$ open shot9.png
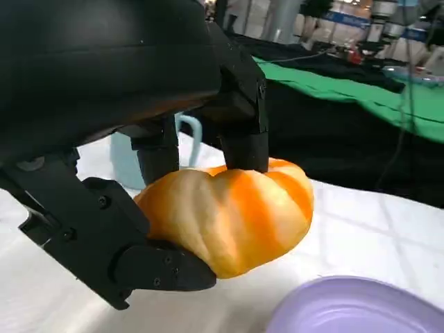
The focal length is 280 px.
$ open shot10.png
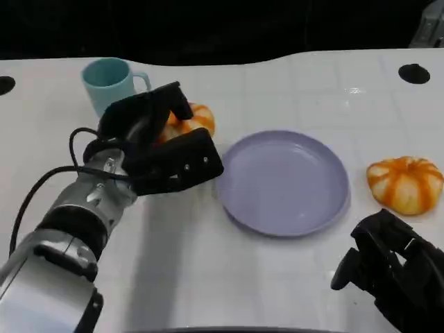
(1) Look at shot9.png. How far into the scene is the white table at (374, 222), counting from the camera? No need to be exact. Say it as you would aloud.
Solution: Fourteen inches
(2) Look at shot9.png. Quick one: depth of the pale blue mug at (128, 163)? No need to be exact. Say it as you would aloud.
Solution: Eleven inches
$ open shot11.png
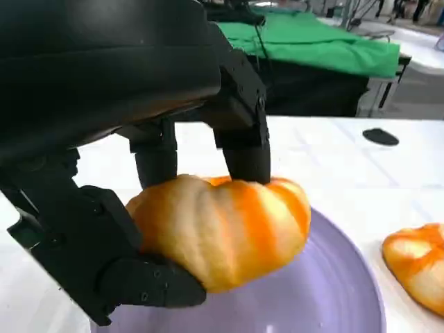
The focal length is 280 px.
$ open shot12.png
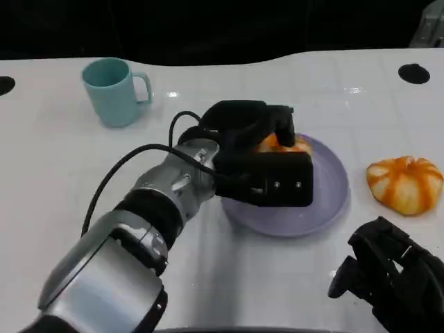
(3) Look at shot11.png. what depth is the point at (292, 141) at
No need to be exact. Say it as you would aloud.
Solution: Seventeen inches
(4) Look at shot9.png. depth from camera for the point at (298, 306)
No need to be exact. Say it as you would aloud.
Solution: Eight inches
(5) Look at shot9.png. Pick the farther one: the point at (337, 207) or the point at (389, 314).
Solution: The point at (337, 207)
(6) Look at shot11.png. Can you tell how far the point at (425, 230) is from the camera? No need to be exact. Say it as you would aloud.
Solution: Nine inches
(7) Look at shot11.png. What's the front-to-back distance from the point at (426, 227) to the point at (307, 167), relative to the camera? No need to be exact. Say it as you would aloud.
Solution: Five inches
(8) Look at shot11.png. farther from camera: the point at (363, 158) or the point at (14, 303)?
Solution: The point at (363, 158)
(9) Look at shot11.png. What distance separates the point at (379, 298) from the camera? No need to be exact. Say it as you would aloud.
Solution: Seven inches
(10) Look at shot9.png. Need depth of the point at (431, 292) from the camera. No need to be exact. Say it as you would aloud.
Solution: Ten inches
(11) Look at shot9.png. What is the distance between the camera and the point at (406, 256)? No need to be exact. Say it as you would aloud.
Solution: Twelve inches
